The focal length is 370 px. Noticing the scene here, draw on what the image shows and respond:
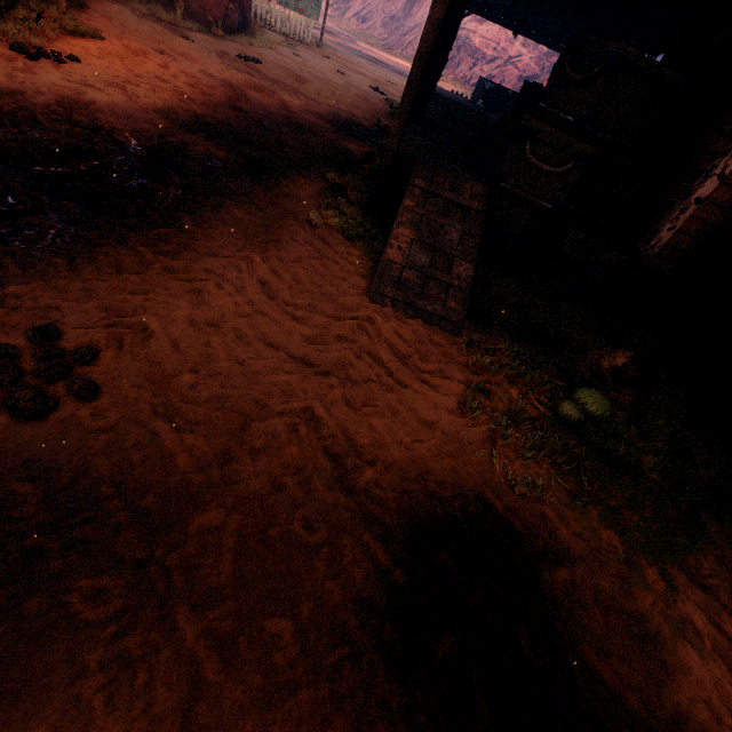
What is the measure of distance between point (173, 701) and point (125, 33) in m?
12.9

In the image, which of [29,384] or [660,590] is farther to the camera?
[660,590]

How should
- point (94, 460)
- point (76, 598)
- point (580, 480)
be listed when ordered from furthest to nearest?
point (580, 480)
point (94, 460)
point (76, 598)

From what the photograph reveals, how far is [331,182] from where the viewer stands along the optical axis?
6070 millimetres

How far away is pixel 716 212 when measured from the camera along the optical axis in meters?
4.71

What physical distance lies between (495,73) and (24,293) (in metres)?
47.5

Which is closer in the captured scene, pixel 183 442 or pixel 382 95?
pixel 183 442

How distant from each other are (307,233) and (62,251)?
2450mm

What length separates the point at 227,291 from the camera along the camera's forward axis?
130 inches

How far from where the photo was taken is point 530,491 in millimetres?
2773

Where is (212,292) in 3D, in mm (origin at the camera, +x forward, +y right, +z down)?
(3229, -1357, -651)

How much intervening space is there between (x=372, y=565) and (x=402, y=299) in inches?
107

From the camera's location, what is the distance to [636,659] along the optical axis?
215 cm

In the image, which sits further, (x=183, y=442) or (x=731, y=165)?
(x=731, y=165)

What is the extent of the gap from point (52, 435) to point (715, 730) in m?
3.96

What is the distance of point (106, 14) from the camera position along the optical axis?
30.4 ft

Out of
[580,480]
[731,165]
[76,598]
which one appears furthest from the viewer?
[731,165]

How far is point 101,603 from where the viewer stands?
1590 millimetres

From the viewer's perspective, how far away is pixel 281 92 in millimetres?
9680

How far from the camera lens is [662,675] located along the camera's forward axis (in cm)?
213

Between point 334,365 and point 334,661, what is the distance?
1960 millimetres

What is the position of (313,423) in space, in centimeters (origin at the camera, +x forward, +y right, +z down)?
(260, -37, 41)

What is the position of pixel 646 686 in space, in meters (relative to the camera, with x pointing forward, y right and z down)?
(2.06, 1.58, 1.81)
